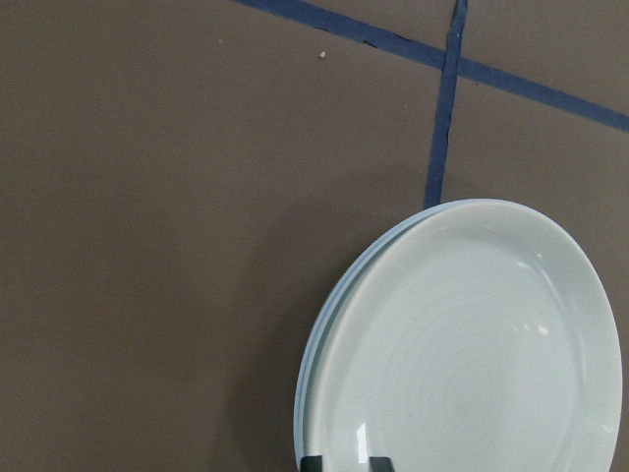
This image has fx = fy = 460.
point-to-point distance the surface at (284, 101)–the surface at (252, 60) (m)	0.02
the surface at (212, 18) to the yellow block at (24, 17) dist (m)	Not found
Distance (the surface at (415, 318), the pale blue plate at (324, 324)) (m)	0.05
farther from lens, the surface at (403, 111) or the surface at (89, 29)	surface at (403, 111)
